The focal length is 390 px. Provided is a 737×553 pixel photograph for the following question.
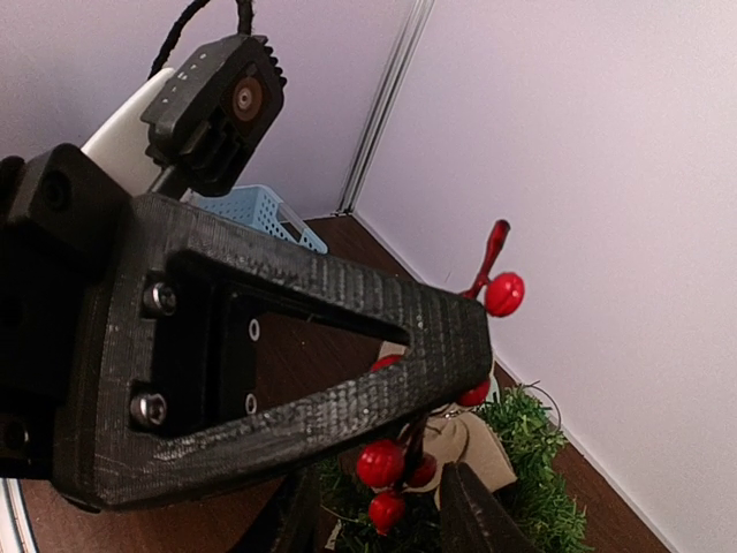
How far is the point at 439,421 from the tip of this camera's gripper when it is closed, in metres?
0.112

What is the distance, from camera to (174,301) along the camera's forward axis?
7.2cm

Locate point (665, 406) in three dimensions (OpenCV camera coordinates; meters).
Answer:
(0.445, 0.202, 0.460)

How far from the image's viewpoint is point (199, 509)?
12.52 inches

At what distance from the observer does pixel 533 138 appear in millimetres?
566

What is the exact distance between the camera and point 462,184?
68.3cm

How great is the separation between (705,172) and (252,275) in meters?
0.579

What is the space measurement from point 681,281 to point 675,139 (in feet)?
0.650

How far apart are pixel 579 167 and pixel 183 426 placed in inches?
23.74

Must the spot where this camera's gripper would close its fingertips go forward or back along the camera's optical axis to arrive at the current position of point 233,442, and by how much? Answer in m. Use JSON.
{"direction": "back", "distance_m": 0.033}

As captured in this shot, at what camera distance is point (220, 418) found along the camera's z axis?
8.2cm

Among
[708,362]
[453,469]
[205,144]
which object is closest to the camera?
[453,469]

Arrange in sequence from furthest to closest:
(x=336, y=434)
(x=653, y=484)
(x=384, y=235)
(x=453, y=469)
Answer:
(x=384, y=235) > (x=653, y=484) > (x=453, y=469) > (x=336, y=434)

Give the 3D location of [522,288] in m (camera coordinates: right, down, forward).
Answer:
(0.027, 0.003, 0.067)

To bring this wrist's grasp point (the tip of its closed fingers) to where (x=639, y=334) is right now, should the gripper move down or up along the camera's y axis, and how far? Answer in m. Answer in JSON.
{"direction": "down", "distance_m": 0.035}

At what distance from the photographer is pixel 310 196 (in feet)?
2.729

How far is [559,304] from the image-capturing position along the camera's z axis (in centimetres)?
58.2

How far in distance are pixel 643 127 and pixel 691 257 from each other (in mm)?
195

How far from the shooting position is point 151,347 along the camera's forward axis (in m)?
0.064

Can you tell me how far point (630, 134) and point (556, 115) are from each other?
0.122m

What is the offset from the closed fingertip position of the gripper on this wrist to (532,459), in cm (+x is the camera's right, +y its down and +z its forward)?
(8.0, 4.1, 8.4)

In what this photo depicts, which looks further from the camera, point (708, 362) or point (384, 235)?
point (384, 235)

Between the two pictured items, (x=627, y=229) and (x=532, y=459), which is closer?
(x=532, y=459)

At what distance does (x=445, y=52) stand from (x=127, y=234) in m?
0.729

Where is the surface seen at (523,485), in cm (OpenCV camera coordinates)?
(7.5, 10.6, 16.8)

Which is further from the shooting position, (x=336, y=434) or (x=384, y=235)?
(x=384, y=235)

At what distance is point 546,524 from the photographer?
0.144 meters
